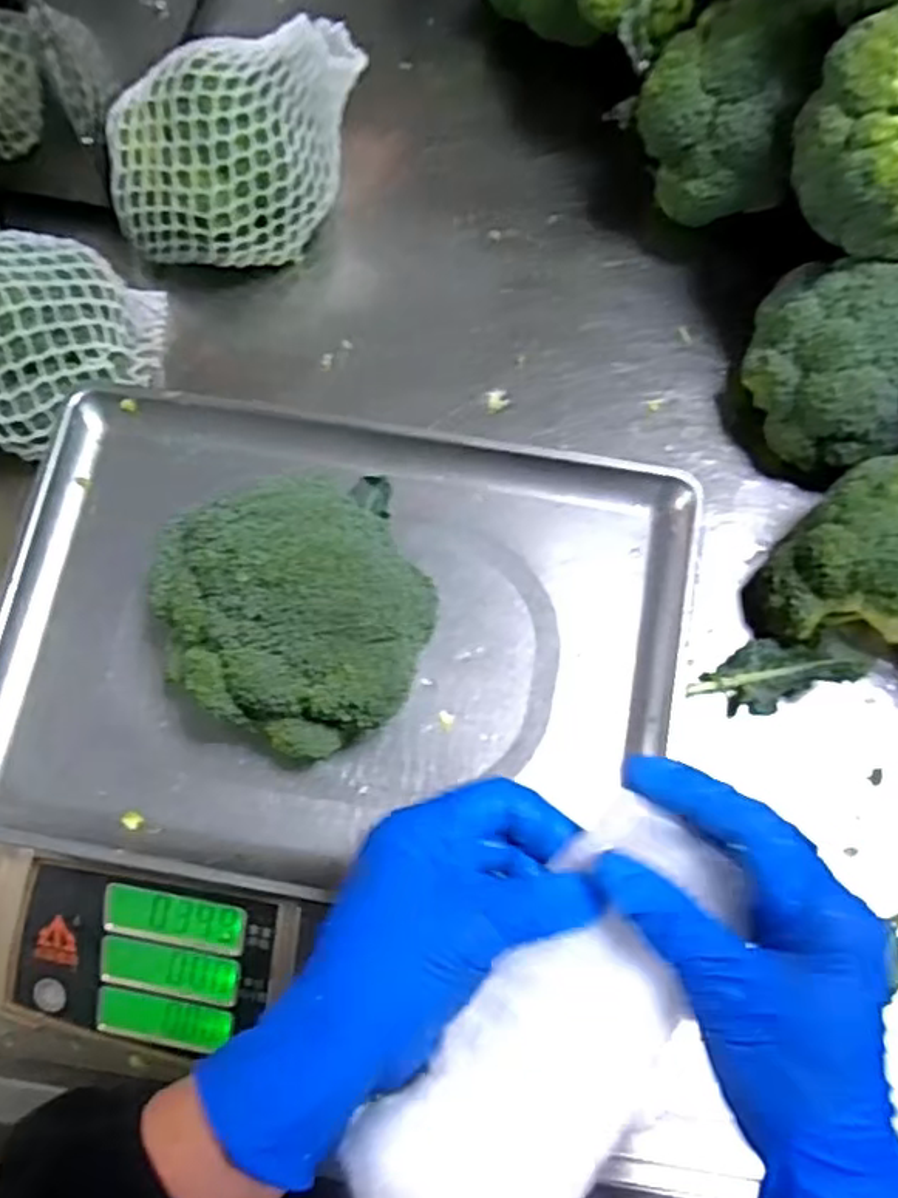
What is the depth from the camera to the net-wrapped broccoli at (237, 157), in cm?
57.6
